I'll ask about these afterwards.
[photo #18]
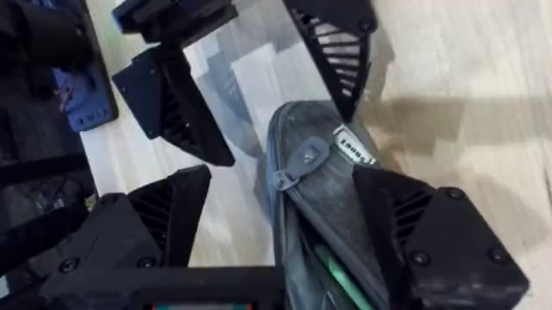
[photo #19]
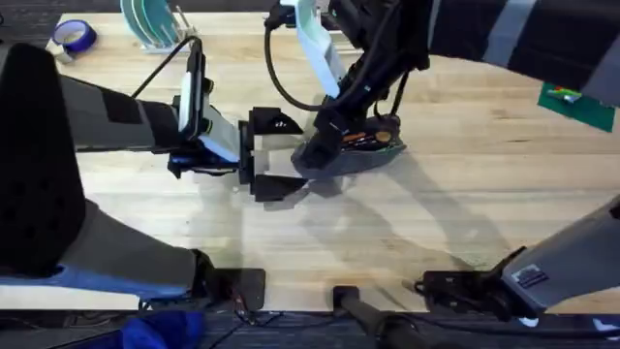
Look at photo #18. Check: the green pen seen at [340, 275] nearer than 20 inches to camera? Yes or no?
Yes.
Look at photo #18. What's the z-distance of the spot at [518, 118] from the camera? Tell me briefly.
Looks like 9 inches.
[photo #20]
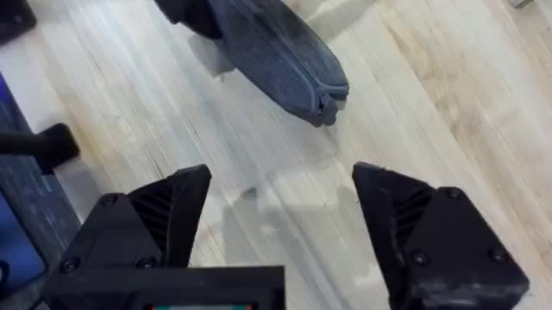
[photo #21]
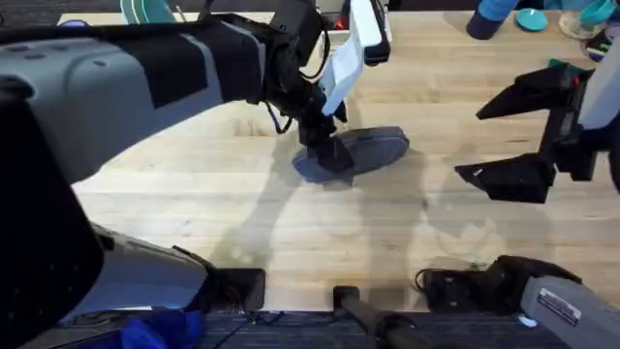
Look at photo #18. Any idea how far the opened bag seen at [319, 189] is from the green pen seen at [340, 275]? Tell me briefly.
Best guess: 4 inches.
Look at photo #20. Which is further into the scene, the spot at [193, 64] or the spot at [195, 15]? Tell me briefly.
The spot at [193, 64] is more distant.
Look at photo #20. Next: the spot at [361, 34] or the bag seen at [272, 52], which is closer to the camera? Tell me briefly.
Closer: the bag seen at [272, 52]
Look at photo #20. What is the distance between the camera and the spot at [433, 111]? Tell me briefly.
Roughly 15 inches from the viewpoint.
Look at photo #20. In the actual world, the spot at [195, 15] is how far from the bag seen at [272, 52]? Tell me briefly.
Just about 3 inches.
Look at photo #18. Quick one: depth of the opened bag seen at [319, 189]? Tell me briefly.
Depth: 8 inches.
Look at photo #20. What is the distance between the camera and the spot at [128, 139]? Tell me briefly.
It's roughly 15 inches from the lens.
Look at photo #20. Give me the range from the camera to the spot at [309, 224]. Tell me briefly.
Around 15 inches.
